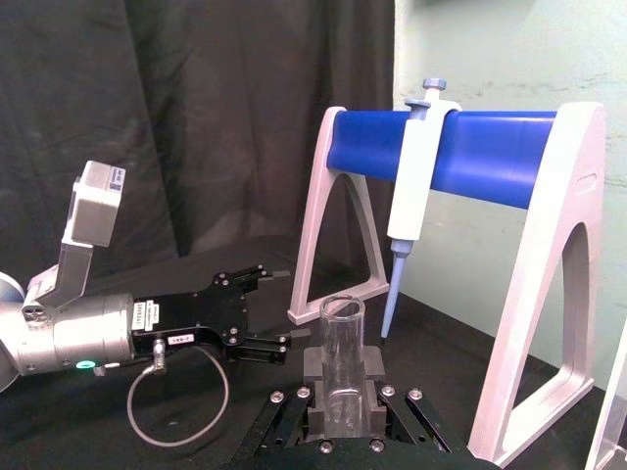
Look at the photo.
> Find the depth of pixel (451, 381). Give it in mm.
Roughly 415 millimetres.
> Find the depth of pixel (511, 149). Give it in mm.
Roughly 284 millimetres.
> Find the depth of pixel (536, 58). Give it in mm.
Roughly 614 millimetres.
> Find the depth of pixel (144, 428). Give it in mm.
Roughly 363 millimetres.
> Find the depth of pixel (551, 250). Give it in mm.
Roughly 255 millimetres.
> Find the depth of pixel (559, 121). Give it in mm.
Roughly 250 millimetres.
